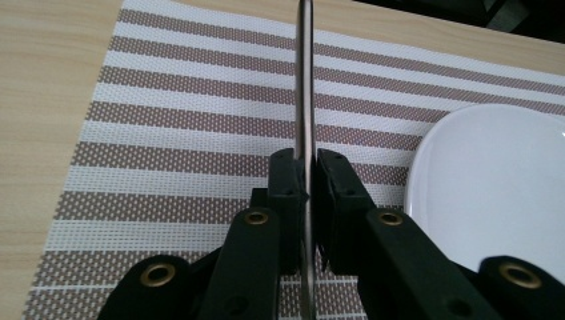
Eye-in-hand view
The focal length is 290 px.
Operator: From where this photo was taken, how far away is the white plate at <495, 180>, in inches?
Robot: About 6.4 inches
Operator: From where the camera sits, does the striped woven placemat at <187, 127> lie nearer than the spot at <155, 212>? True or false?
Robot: False
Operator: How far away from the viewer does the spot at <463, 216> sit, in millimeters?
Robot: About 144 millimeters
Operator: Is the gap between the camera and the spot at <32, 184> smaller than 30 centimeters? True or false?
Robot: True
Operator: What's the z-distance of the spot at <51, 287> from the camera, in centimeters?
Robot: About 9.6 centimeters
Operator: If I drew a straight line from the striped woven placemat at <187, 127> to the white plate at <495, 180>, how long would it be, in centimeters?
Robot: About 16.9 centimeters
